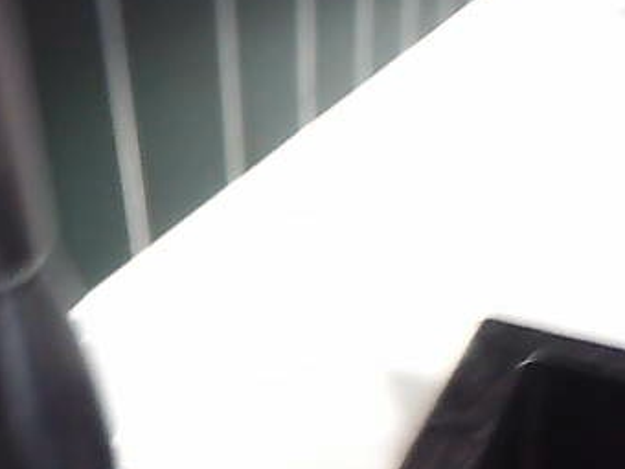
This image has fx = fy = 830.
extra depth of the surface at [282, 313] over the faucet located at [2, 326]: 25.0 cm.
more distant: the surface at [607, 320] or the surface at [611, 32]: The surface at [611, 32].
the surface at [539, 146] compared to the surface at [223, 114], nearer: The surface at [223, 114].
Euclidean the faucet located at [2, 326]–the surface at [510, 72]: 62.8 cm.
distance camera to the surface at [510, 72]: 72.2 cm.
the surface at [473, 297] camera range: 41.7 cm.
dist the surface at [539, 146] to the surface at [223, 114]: 27.5 cm.
